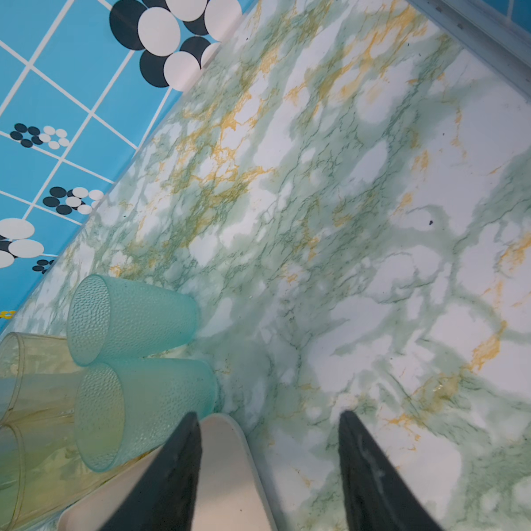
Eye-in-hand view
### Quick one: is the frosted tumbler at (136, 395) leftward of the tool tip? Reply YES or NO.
YES

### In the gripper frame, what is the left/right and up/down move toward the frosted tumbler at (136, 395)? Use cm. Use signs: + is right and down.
-10.4, 11.3

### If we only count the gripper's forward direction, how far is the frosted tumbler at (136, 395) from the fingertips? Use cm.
10.6

